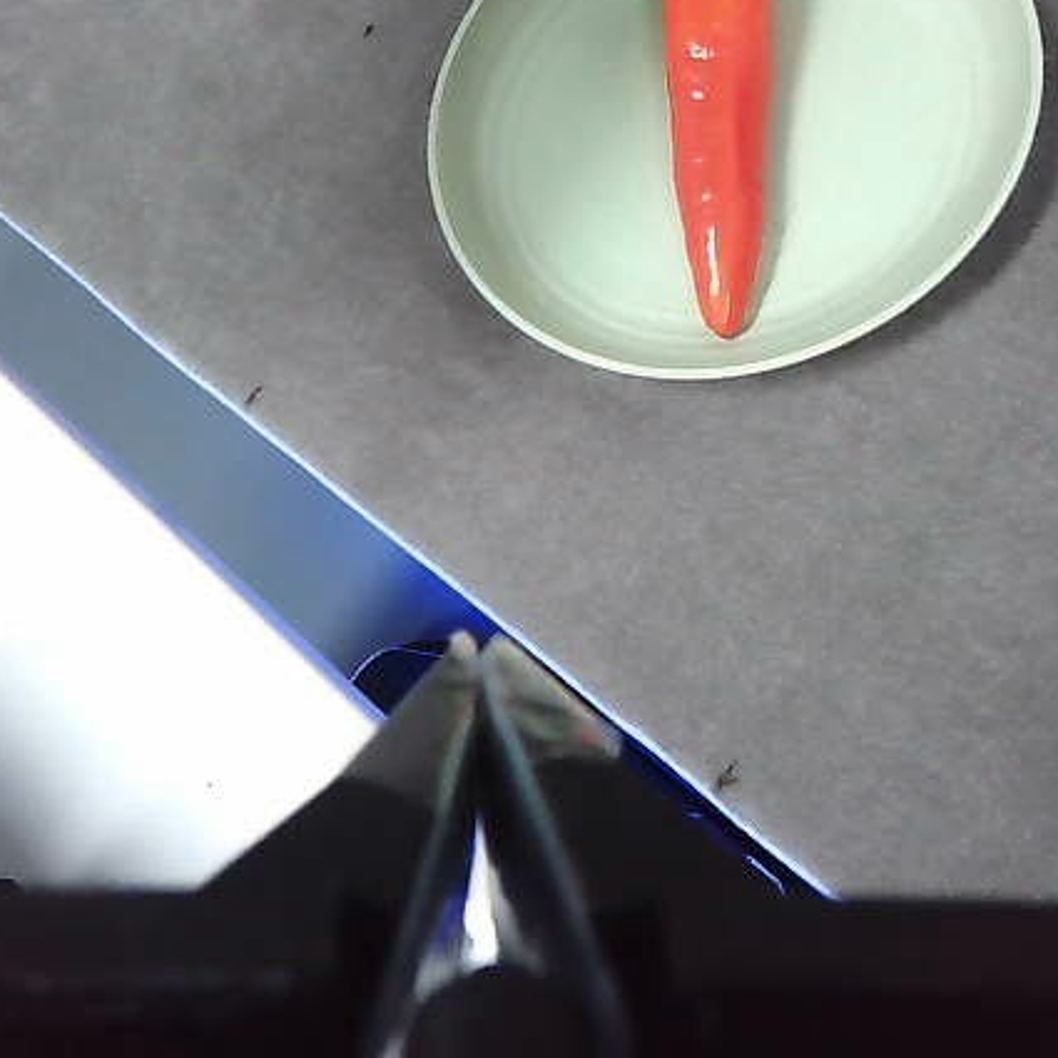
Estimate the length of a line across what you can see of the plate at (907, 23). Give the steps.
Physical size ≈ 19.9 cm
Edges: (428, 168), (1042, 80)
Size in the image = √((1042 - 428)² + (168 - 80)²) = 620 px
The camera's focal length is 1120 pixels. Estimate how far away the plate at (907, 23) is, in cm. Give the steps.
Depth = focal length × physical size / size in the image = 1120 × 19.9 / 620 = 35.9 cm
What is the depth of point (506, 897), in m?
0.105
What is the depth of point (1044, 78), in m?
0.363
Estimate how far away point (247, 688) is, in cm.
39.2
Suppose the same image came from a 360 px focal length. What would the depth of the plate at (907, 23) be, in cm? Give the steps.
Depth = focal length × physical size / size in the image = 360 × 19.9 / 620 = 11.6 cm
